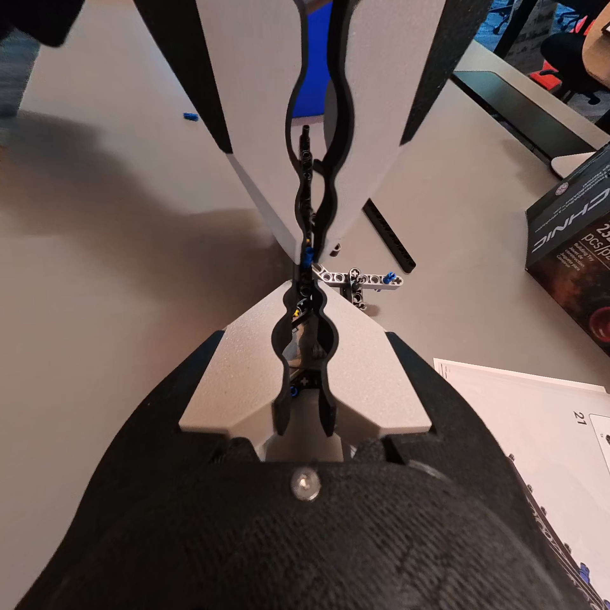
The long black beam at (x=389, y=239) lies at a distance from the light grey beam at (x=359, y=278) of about 83mm.
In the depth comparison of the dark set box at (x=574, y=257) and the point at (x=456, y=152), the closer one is the dark set box at (x=574, y=257).
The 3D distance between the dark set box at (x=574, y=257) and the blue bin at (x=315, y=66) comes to 300mm.
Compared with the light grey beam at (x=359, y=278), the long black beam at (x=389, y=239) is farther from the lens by 62mm.
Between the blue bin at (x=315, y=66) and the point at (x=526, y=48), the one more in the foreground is the blue bin at (x=315, y=66).
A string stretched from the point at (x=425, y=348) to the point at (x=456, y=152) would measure 277mm.
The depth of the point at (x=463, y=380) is 174mm.
